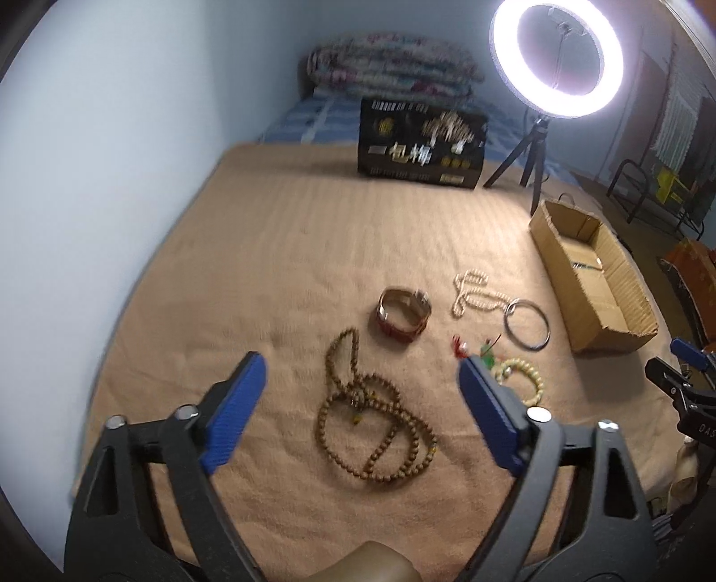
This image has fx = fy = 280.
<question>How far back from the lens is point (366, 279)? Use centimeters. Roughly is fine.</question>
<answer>33 cm</answer>
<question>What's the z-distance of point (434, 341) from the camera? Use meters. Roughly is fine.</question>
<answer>0.28 m</answer>
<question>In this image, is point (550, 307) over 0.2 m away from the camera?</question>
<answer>Yes</answer>
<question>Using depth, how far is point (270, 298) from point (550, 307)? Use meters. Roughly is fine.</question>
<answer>0.36 m</answer>
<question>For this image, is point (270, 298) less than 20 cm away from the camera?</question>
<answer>No</answer>
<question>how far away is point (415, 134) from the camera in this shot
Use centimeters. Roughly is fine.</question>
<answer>43 cm</answer>
